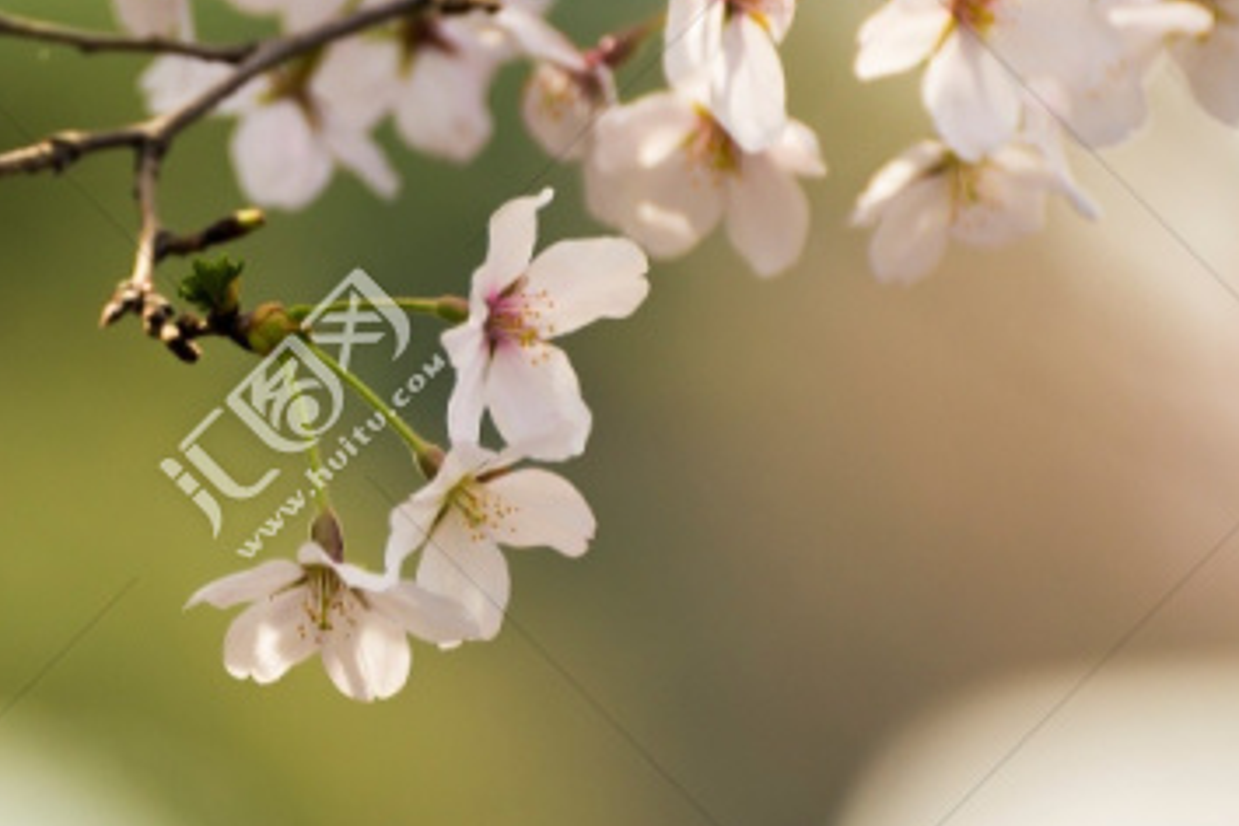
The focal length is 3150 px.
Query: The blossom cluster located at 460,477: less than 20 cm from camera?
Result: No
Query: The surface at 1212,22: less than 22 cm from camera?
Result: No
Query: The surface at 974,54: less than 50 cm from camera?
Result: Yes
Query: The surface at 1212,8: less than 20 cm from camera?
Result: No
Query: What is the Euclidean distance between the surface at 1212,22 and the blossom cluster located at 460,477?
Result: I'd say 0.144 m.
